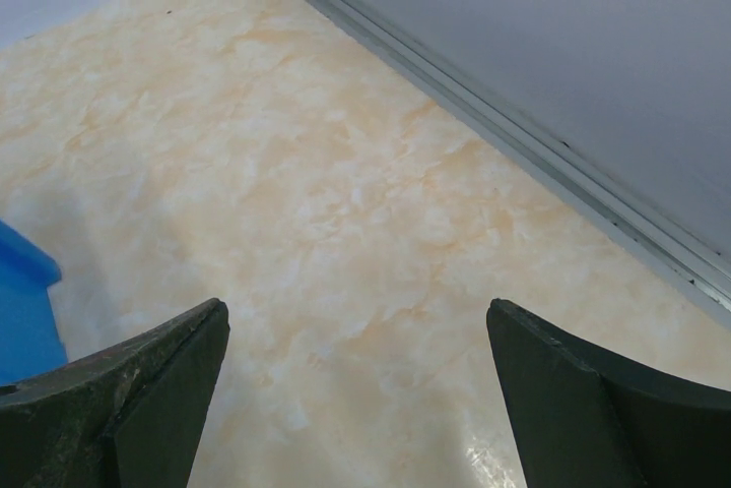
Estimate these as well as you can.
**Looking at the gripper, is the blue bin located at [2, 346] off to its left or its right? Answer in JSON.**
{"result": "left"}

